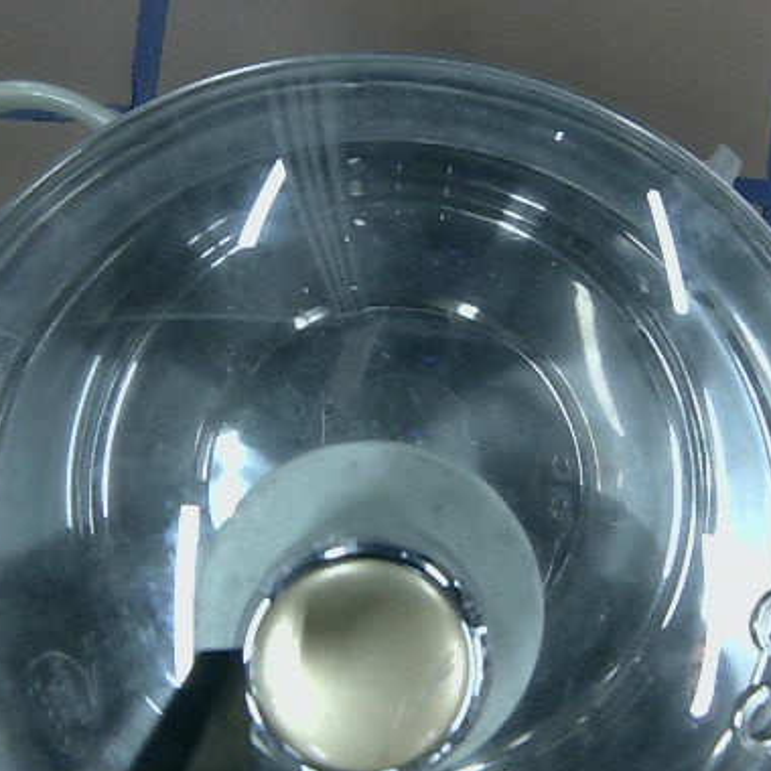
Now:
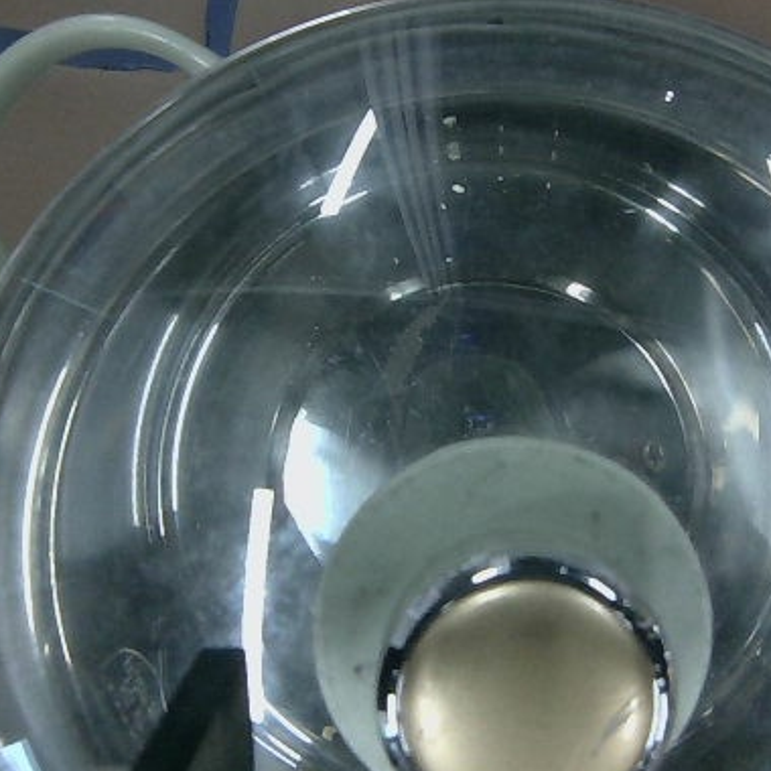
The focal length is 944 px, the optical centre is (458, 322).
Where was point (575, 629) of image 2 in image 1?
[403, 600]
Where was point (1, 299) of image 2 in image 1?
out of view
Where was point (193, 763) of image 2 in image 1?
on the gripper
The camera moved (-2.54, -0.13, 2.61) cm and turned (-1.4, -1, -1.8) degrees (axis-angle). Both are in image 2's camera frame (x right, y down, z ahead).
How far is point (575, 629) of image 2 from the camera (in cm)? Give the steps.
Match in image 1: (403, 600)
Lens distortion: small
Without the rotation = (403, 600) rotated by (1.4, 1, 1.8) degrees = (412, 573)
Parallax in x = 412 - 575 = -163 px
Pixels from centre = 412 - 458 = -46 px
Depth = (focal length · move right - pixels from centre · move ahead) / parallax = (944 · (-2.54) - (-46) · 2.61) / (-163) = (-2397.76 - (-120.06)) / (-163) = -2277.7 / (-163) = 14.0 cm
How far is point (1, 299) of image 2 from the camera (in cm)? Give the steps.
Match in image 1: out of view, so can't triangulate
Estimated depth ≈ 18.7 cm
